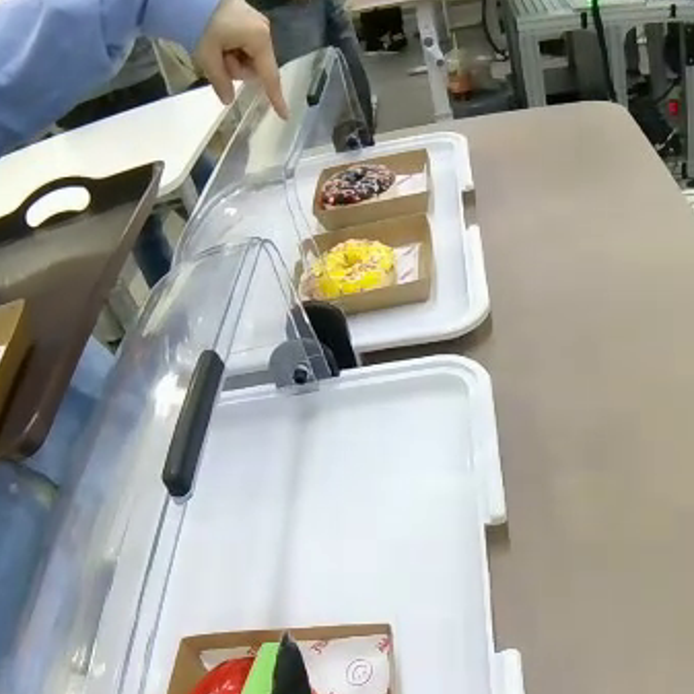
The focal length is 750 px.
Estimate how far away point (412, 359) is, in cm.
66.8
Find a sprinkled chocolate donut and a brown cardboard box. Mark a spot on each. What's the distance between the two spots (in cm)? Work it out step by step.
Sprinkled chocolate donut: at (353, 186), depth ~ 85.6 cm
Brown cardboard box: at (412, 161), depth ~ 93.3 cm
Gap across the image ~ 8.9 cm
Depth gap = 93.3 - 85.6 = 7.7 cm
Straight-line distance = sqrt(gap across the image**2 + depth gap**2) = sqrt(8.9**2 + 7.7**2) = 11.8 cm
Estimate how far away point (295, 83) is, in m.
0.750
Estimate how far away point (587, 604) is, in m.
0.464
